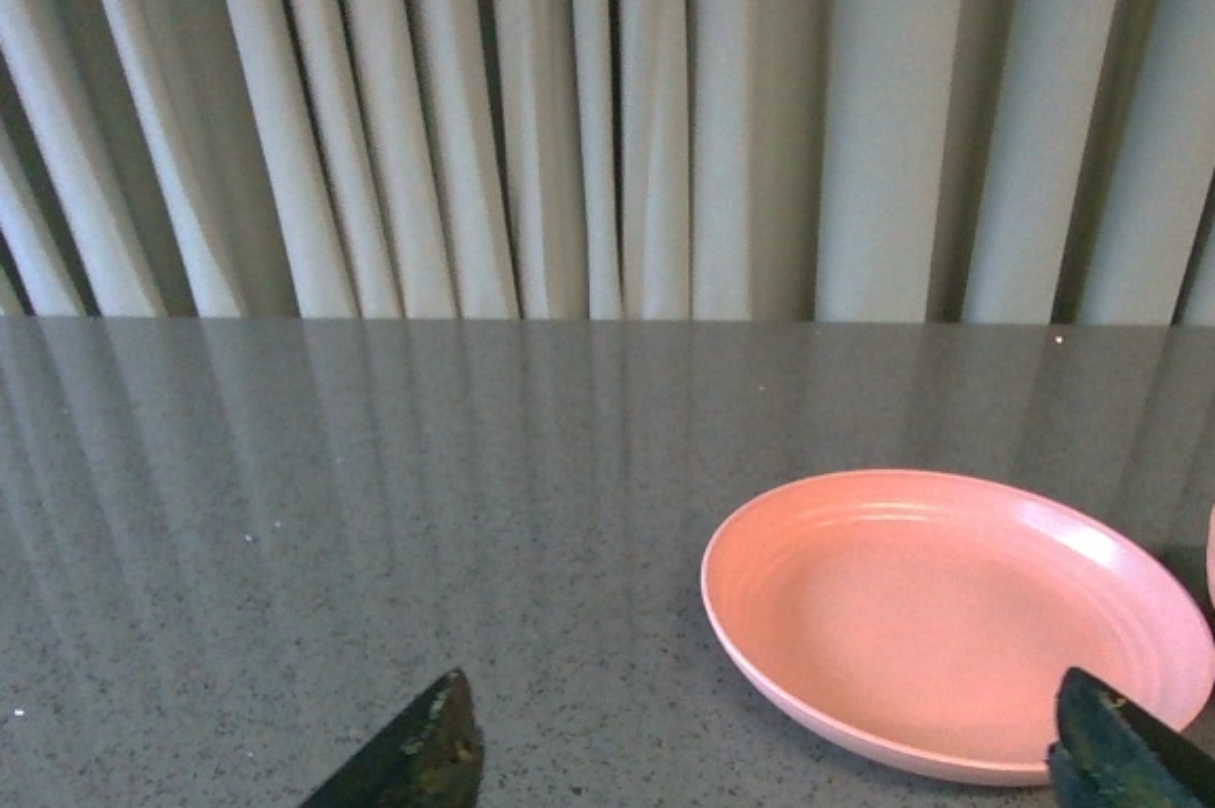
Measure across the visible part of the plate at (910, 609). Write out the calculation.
Physical span ≈ 18.8 cm
Edge pixels: (702, 564), (1208, 691)
Span in pixels = sqrt((1208 - 702)^2 + (691 - 564)^2) = 522 px
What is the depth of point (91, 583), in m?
0.383
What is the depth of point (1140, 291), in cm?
71.3
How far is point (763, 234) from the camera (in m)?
0.700
